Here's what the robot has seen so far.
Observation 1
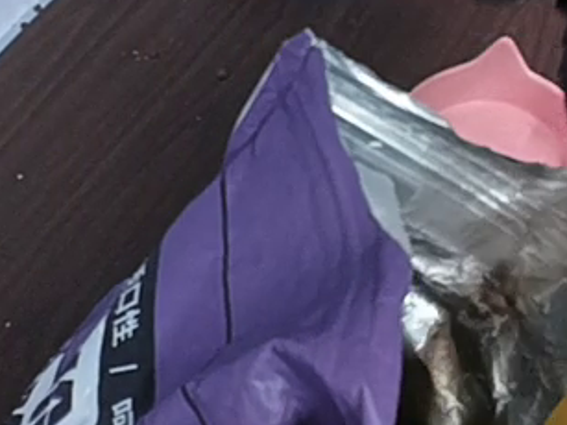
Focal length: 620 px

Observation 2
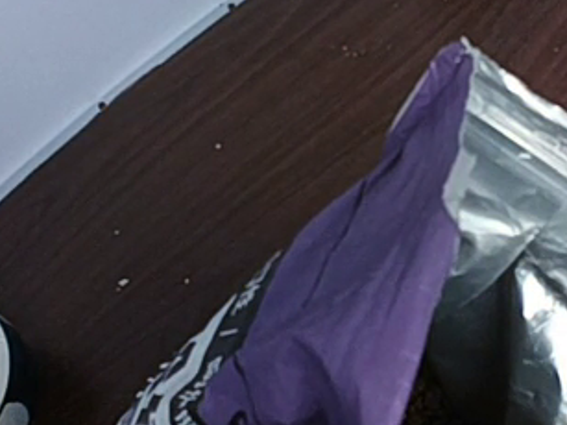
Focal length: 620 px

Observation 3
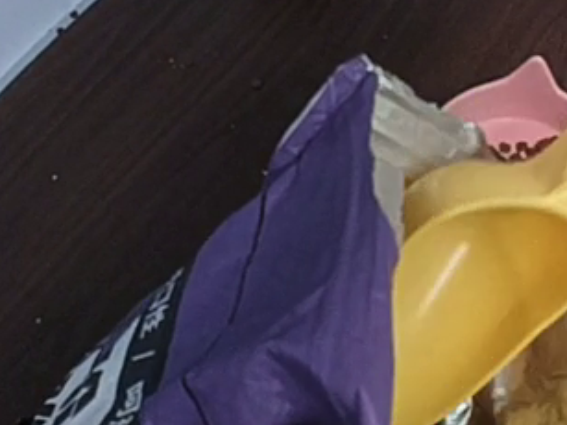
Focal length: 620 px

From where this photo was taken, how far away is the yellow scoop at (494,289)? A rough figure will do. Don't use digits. Sixteen centimetres.
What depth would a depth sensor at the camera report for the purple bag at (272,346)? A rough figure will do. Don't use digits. Ten centimetres.
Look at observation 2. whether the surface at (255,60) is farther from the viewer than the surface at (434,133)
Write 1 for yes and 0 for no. 1
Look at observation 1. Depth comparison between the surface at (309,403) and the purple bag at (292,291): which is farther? The purple bag at (292,291).
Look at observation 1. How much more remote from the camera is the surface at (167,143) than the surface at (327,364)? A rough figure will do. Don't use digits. Thirty-seven centimetres.
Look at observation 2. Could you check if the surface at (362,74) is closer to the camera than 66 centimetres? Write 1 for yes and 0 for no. 1
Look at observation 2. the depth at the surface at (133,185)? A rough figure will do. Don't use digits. Fifty-three centimetres.
